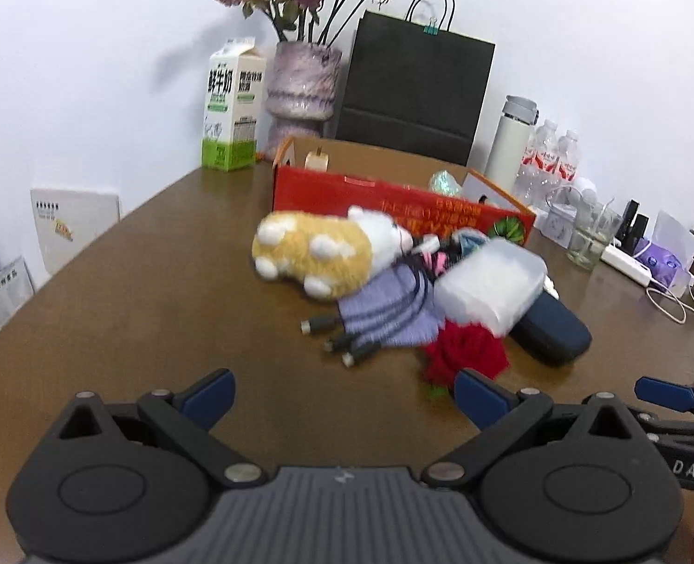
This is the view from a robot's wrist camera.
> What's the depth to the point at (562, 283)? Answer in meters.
0.409 m
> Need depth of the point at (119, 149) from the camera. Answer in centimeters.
70.7 cm
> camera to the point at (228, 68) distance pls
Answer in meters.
0.448 m
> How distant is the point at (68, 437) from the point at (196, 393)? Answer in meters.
0.048 m
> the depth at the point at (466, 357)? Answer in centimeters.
20.7 cm
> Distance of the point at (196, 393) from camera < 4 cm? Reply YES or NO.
NO
